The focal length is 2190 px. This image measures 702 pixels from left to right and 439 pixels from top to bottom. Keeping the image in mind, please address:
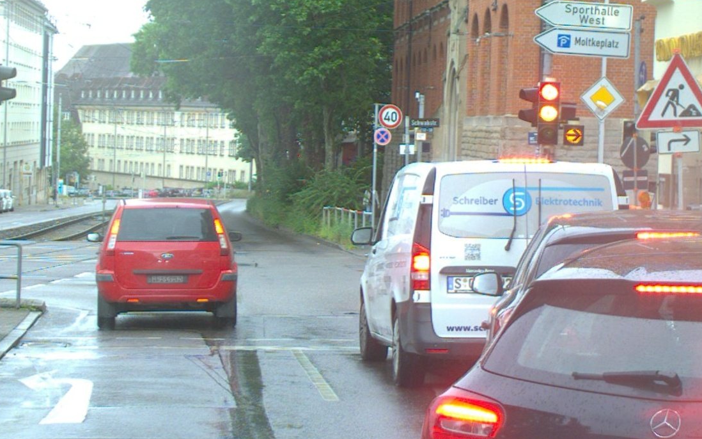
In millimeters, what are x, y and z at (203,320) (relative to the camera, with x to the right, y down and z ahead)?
(-1692, 1150, 25057)

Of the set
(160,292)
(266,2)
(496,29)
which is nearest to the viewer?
(160,292)

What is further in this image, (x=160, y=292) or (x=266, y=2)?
(x=266, y=2)

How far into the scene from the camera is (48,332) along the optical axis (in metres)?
24.6

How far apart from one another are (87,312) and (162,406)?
1262 cm

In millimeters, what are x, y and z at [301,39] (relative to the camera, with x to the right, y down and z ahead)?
(-1733, -6269, 77041)

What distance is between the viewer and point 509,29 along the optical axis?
61482 mm

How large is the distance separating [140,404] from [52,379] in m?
2.46

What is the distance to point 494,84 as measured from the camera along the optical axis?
212ft

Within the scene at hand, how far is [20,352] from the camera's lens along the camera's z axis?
21.2 m

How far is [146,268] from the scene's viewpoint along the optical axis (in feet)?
81.9

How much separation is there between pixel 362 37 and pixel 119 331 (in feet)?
183

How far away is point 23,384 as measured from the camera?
57.9 feet

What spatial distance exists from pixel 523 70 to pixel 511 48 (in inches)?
47.7

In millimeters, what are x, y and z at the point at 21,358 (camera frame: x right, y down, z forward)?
(-3145, 1319, 20828)

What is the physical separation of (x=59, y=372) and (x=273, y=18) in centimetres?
5812

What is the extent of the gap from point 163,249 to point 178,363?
4814 mm

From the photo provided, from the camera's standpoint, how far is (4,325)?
81.9 feet

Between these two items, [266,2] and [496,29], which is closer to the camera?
[496,29]

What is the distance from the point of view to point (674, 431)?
5626 mm

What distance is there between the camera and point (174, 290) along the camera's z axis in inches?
982

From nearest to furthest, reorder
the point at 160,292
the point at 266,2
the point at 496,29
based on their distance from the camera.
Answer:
1. the point at 160,292
2. the point at 496,29
3. the point at 266,2
